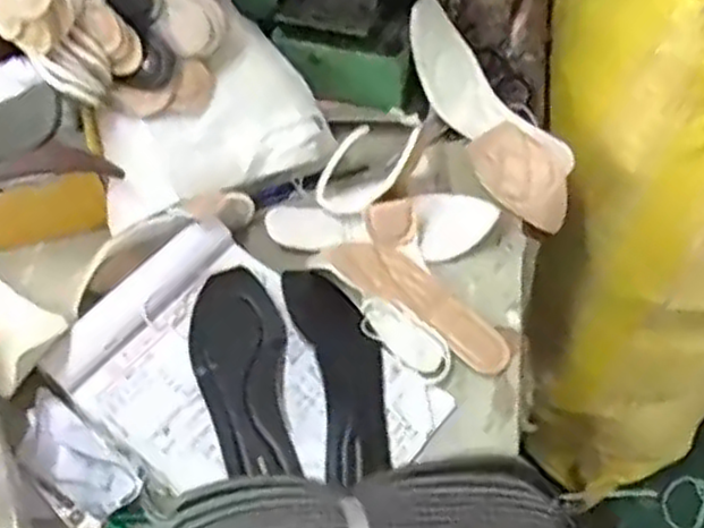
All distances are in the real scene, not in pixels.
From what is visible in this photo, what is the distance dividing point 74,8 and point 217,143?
0.178 meters

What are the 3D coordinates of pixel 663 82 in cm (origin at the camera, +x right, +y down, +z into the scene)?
(31.3, -18.2, 83.4)

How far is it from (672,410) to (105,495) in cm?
85.0

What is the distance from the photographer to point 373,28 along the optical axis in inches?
34.46

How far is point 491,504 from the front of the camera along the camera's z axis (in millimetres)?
542

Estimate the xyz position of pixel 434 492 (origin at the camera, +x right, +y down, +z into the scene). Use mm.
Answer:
(52, 143, 524)

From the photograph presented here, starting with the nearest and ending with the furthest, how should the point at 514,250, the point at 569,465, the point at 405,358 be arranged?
the point at 405,358 < the point at 514,250 < the point at 569,465

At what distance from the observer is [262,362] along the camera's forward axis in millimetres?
714

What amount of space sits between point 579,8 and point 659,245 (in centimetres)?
28.6

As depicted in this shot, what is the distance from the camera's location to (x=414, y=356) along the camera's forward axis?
2.451 ft

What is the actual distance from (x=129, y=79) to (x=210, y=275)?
8.15 inches

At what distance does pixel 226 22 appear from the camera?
0.802 meters

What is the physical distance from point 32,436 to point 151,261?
18.9 centimetres

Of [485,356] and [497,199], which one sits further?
[497,199]

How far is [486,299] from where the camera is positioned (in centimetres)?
78.7

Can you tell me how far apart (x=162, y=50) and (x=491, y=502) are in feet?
1.698

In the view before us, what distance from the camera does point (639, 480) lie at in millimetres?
1334

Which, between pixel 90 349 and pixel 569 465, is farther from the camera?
pixel 569 465

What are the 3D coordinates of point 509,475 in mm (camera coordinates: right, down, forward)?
(107, 143, 566)

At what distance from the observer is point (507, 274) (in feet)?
2.780

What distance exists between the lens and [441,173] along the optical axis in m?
0.891

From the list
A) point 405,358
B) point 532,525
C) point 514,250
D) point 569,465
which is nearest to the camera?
point 532,525
